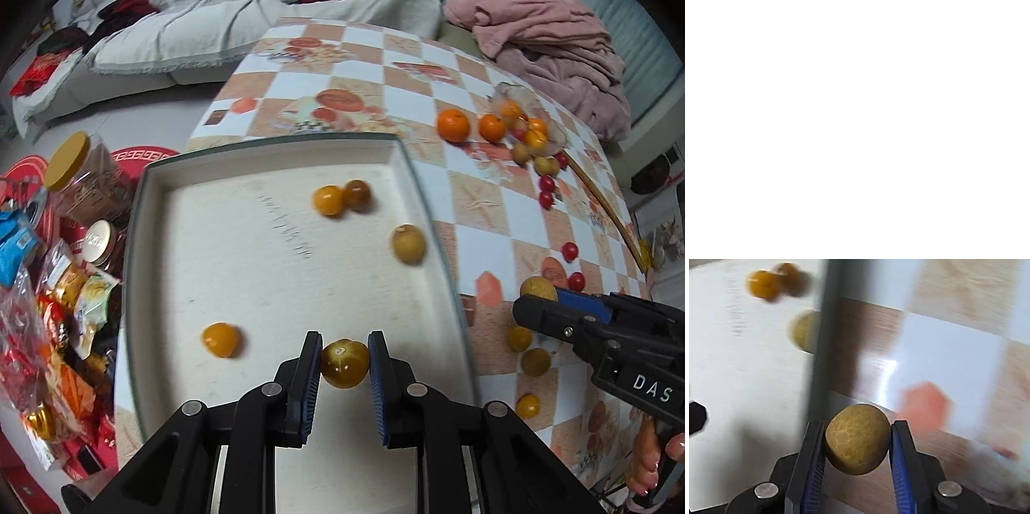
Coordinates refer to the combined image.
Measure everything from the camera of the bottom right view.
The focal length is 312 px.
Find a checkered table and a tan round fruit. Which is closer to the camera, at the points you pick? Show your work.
Checkered table: at (990, 292), depth ≈ 18.3 cm
Tan round fruit: at (857, 444), depth ≈ 10.6 cm
Compare the depths: 10.6 < 18.3
Closer: tan round fruit
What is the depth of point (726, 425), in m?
0.217
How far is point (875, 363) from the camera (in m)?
0.197
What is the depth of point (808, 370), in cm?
17.5
